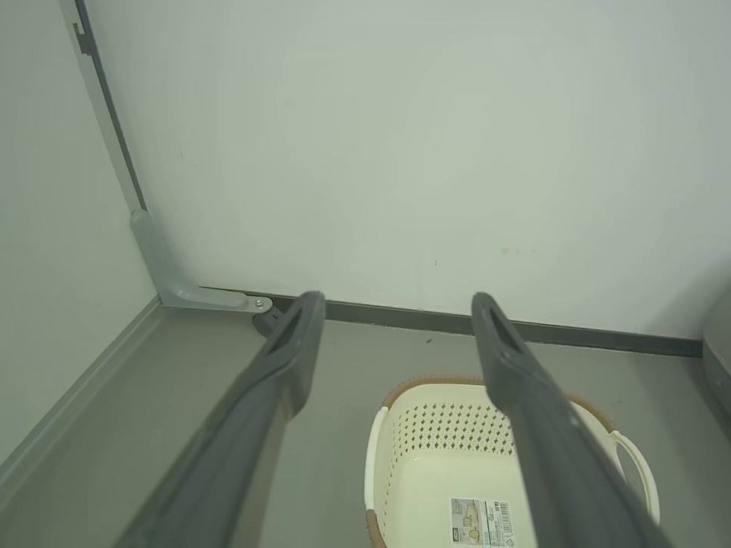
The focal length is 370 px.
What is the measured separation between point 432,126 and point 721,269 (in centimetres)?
55.6

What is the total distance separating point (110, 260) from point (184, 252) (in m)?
0.151

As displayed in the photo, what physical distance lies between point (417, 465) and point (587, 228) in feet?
1.538

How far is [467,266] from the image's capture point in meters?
0.675

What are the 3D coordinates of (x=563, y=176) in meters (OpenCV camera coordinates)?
(0.305, -0.149, 0.551)

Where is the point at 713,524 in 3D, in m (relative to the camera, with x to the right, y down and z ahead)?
(0.500, 0.361, 0.451)

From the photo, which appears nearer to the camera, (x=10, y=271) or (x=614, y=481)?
(x=614, y=481)

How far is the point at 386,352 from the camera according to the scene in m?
0.732

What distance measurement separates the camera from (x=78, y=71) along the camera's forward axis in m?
0.543

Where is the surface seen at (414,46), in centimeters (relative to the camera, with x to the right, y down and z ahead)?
(6.6, -30.3, 49.9)

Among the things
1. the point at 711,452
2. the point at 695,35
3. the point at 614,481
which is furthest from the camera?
the point at 711,452

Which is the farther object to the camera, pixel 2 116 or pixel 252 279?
pixel 252 279

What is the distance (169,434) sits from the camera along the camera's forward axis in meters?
0.595

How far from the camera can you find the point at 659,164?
511mm

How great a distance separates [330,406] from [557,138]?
556 mm

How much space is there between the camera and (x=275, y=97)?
571mm

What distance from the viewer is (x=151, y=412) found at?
0.628m

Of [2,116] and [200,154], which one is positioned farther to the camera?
[200,154]

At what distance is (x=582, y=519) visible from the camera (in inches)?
2.29

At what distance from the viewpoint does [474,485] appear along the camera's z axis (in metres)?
0.508

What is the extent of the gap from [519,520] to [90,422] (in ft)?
2.237

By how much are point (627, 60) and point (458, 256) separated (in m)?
0.368

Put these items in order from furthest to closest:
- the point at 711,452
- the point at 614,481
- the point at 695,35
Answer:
the point at 711,452, the point at 695,35, the point at 614,481
